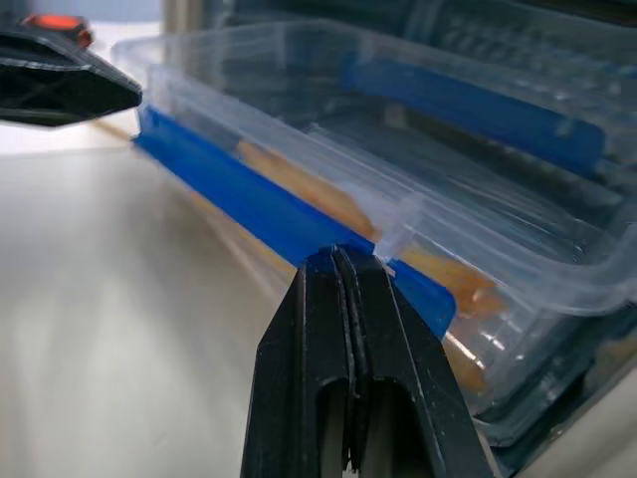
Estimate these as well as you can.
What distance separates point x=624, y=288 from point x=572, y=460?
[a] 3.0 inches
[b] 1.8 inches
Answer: b
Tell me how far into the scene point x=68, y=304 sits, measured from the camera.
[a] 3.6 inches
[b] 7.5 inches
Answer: b
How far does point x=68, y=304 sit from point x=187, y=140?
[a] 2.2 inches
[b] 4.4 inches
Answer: b
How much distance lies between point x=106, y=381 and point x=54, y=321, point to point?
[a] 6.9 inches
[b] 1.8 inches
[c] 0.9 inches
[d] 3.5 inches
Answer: b
